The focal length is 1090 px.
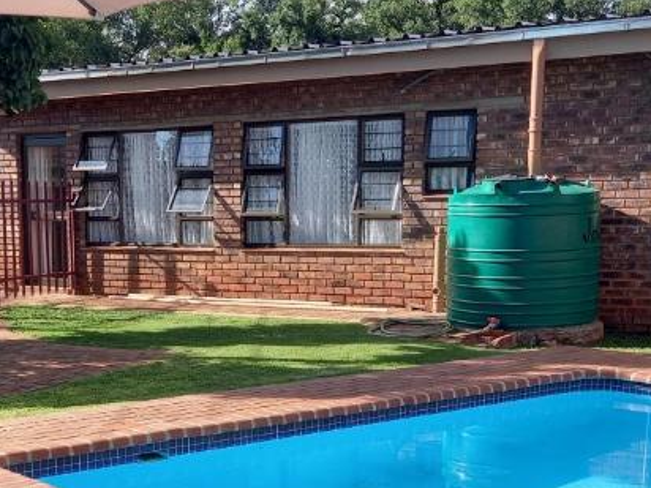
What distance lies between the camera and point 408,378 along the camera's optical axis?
28.1 ft

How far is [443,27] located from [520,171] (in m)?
25.6

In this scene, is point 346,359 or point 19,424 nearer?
point 19,424

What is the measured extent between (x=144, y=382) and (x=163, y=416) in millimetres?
1454

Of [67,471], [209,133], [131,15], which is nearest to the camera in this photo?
[67,471]

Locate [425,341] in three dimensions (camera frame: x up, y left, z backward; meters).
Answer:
(-0.97, -0.97, -10.90)

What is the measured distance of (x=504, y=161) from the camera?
12.4 m

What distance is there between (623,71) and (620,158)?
2.81 feet

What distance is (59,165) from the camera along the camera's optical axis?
1573 cm

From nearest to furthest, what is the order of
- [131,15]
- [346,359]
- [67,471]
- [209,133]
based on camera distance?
[67,471], [346,359], [209,133], [131,15]

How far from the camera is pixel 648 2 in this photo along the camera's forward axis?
50.1 m

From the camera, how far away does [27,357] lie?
9848 millimetres

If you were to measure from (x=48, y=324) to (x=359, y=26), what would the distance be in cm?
2811

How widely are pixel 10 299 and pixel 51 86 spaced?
9.76 ft

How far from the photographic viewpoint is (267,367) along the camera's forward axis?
364 inches

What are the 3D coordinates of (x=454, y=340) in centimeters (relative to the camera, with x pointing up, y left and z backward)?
(-96, -124, -1093)

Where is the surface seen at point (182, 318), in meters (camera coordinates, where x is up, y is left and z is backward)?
(-0.88, 1.70, -12.84)

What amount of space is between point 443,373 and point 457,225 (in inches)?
101

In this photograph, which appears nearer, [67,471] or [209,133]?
[67,471]

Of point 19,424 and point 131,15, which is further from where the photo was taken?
point 131,15

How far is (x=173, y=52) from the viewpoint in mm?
35157

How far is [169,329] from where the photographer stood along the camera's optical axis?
11.8 metres

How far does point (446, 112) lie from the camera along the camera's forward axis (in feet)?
42.2
